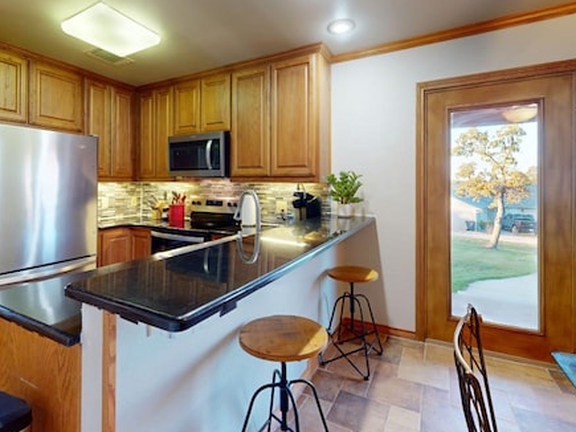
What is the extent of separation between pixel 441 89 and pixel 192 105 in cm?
238

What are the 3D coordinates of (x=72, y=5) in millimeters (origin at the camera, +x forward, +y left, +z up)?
(2334, 1435, 1392)

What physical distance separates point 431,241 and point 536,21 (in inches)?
67.7

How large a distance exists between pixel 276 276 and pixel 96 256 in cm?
256

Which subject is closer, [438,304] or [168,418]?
[168,418]

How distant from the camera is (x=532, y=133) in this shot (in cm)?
265

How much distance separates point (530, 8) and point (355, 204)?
182 cm

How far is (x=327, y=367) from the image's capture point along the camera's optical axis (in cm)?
250

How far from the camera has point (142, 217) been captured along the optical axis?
457 cm

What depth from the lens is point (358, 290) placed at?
325 centimetres

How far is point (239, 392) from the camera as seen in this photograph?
1567 mm

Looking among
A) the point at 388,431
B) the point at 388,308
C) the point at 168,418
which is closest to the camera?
the point at 168,418

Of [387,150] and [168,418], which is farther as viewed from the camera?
[387,150]

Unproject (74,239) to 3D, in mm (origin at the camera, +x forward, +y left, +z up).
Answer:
(2968, 1829, -200)

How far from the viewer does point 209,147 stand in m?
3.51

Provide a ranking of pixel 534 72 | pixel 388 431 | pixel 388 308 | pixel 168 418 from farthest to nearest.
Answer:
1. pixel 388 308
2. pixel 534 72
3. pixel 388 431
4. pixel 168 418

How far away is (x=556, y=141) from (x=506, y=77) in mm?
579

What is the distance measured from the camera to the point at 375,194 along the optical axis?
315 cm

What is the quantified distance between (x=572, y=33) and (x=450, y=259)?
1748mm

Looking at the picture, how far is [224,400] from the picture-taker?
57.2 inches

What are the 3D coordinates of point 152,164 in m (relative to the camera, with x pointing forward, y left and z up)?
(4.03, 1.55, 0.58)

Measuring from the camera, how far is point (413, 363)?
8.56 feet

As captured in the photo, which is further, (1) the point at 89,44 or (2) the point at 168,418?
(1) the point at 89,44
